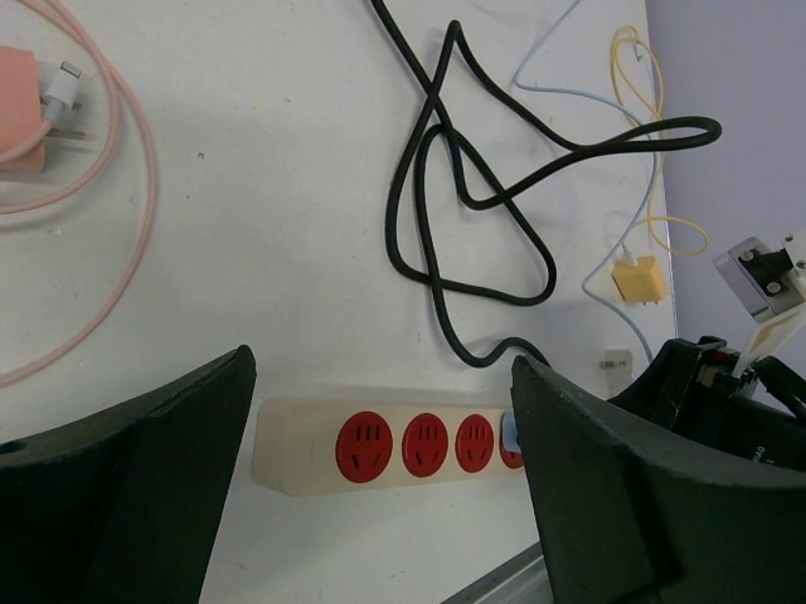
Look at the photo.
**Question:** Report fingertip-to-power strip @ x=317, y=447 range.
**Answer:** approx. 11.3 cm

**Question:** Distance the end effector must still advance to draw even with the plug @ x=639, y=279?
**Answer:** approx. 26.9 cm

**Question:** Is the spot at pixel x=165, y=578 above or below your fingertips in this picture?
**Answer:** below

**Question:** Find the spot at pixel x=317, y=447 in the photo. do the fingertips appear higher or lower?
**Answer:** higher

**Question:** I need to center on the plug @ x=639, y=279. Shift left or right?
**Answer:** right

